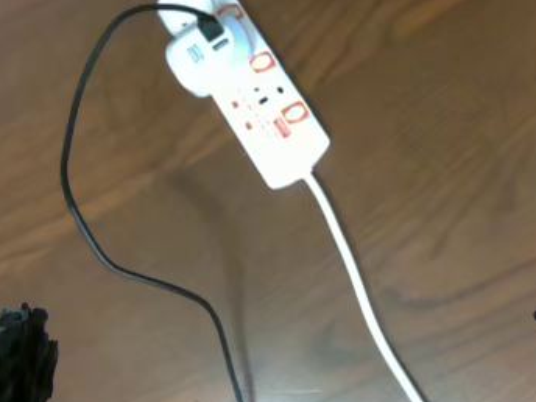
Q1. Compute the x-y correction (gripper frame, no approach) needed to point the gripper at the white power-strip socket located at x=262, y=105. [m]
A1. left: 0.018 m and down: 0.072 m

